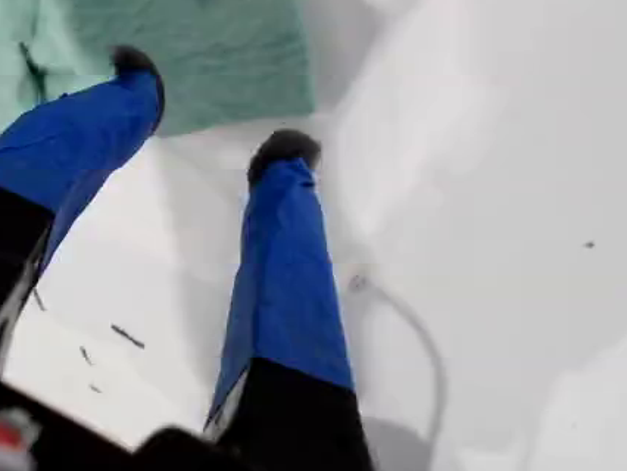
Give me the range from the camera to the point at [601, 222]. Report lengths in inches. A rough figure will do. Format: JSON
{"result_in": 9}

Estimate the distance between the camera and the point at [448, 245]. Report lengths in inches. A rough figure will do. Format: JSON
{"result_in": 9}

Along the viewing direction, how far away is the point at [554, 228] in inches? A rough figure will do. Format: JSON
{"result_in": 9}

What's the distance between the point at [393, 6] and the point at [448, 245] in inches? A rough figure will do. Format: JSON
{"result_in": 3}

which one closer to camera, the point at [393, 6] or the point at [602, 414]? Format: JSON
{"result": "point at [393, 6]"}

